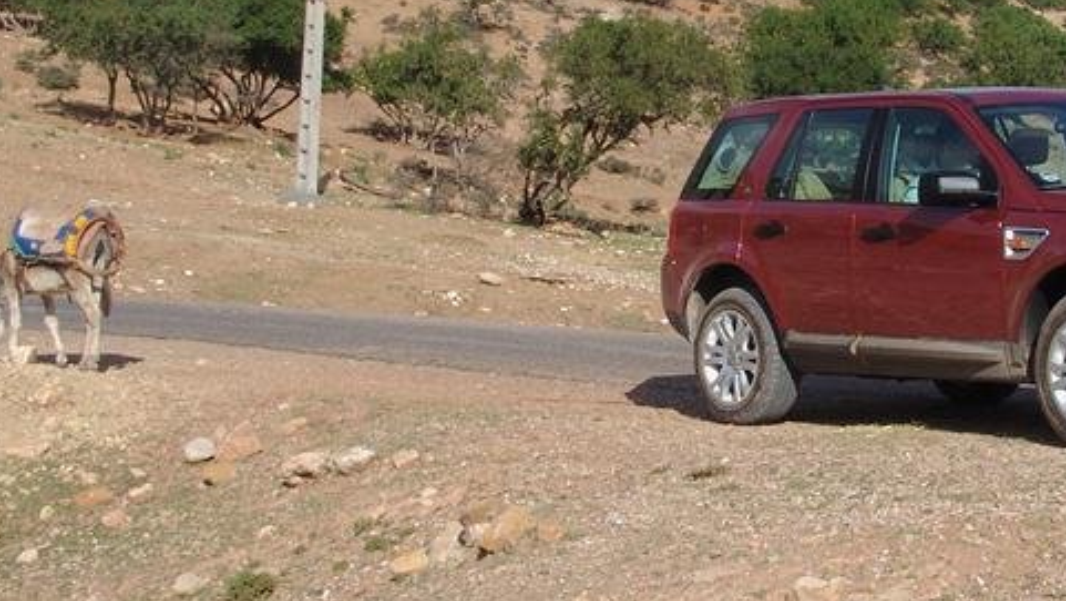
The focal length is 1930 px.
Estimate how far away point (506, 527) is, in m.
8.32
